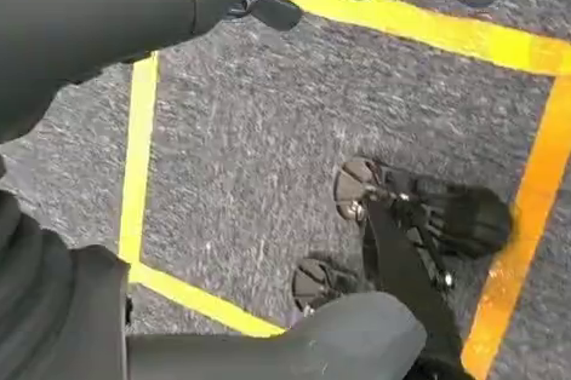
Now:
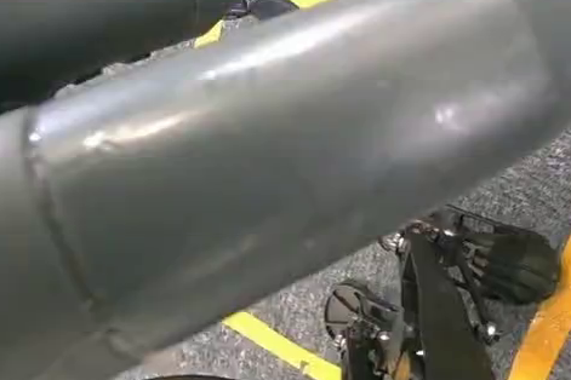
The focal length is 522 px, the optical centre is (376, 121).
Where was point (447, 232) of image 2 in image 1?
[403, 196]
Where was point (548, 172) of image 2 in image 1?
[493, 130]
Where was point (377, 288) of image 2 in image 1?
[341, 258]
